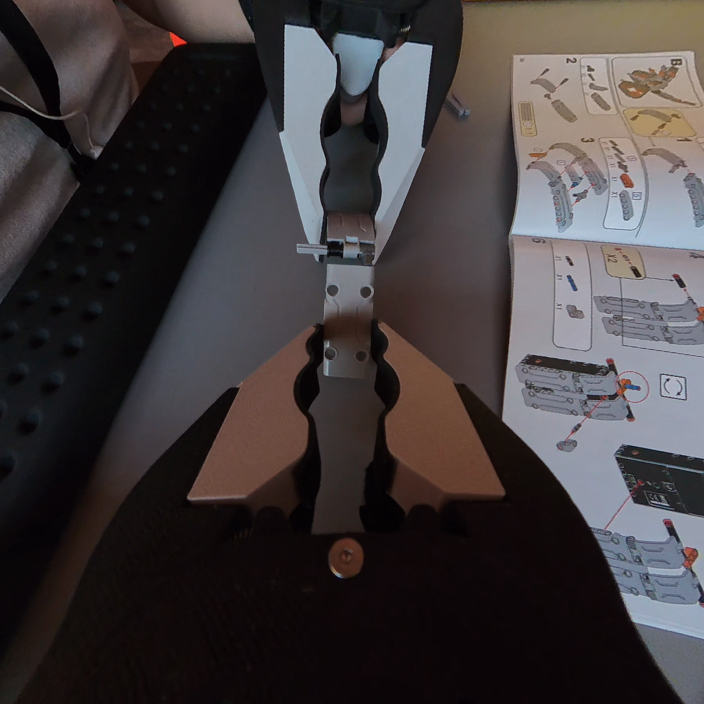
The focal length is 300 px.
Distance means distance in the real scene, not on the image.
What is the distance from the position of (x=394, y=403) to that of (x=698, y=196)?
21.7cm

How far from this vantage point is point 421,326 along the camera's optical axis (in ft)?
0.56

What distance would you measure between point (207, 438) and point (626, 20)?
423 millimetres

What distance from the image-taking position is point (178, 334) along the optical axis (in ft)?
0.61

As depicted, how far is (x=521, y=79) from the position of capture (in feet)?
0.75

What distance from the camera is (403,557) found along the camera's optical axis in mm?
50

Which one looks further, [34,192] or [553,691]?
[34,192]

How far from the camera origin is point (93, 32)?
20.6 cm

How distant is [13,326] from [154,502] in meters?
0.20

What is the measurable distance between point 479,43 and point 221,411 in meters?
0.35

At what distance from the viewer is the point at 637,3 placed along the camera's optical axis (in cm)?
24.5

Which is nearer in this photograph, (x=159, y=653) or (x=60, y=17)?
(x=159, y=653)

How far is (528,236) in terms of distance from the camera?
0.18 meters

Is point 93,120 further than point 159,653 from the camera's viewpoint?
Yes

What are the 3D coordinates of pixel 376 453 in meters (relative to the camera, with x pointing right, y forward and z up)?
(0.012, 0.144, -0.049)

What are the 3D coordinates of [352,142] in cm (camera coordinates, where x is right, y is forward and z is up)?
(0.0, 22.6, 16.0)

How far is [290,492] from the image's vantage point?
2.75 inches

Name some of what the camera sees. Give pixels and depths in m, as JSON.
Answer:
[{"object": "panel", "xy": [348, 227], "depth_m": 0.153}, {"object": "holed plate", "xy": [348, 304], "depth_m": 0.146}, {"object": "table", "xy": [438, 266], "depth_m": 0.184}]
